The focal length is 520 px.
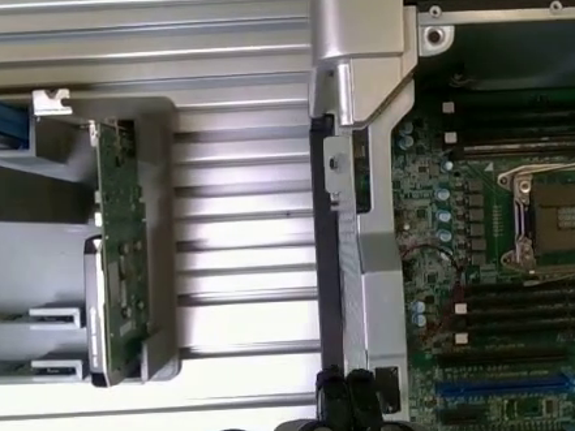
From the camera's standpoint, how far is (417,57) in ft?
0.699

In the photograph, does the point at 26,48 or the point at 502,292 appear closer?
the point at 502,292

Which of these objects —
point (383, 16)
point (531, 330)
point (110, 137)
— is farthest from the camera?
point (531, 330)

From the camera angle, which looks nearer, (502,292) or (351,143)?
(351,143)

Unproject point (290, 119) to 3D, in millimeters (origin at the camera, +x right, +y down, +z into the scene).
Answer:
(2, -69, 374)

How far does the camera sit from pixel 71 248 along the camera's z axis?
0.374 metres

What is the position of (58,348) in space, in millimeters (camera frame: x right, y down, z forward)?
(-166, 97, 371)

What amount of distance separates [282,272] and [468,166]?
15.2 centimetres

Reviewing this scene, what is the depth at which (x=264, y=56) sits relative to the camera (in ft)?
1.234

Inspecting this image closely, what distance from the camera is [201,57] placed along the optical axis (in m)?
0.379

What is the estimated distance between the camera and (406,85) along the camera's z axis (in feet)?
0.729

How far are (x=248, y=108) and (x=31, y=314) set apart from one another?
0.212m

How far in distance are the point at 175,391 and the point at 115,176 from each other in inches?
6.51

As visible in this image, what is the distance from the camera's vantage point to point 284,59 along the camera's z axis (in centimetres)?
37.5

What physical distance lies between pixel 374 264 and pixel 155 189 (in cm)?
21.0

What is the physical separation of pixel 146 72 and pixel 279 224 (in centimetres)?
14.7

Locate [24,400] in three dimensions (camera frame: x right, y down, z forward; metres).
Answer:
(-0.195, 0.137, 0.376)

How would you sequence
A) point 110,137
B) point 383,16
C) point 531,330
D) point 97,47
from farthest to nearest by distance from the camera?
point 97,47
point 531,330
point 110,137
point 383,16

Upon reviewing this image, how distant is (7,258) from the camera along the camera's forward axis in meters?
0.376

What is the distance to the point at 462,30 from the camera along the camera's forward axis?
0.221 metres

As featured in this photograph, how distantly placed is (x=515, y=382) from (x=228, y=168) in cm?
25.4

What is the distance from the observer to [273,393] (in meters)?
0.369
